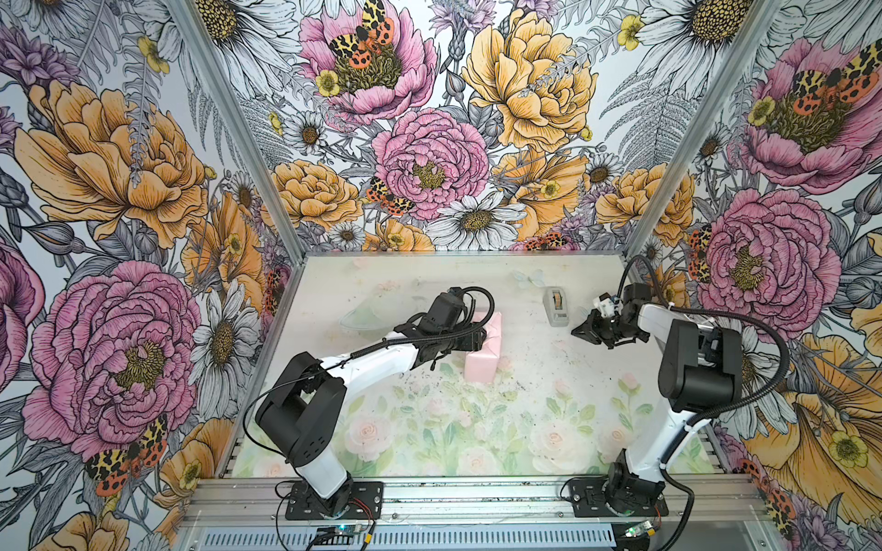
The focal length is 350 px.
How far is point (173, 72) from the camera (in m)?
0.723
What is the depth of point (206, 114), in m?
0.819
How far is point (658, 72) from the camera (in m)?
0.850
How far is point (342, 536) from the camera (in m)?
0.732
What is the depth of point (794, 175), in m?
0.692
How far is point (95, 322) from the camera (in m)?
0.557
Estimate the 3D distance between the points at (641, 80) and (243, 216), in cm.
109.4
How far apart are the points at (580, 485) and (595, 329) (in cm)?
36.0
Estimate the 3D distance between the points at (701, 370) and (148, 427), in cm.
95.9
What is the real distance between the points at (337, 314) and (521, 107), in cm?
79.0
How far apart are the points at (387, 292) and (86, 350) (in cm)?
70.8
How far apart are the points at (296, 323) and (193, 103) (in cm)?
60.3
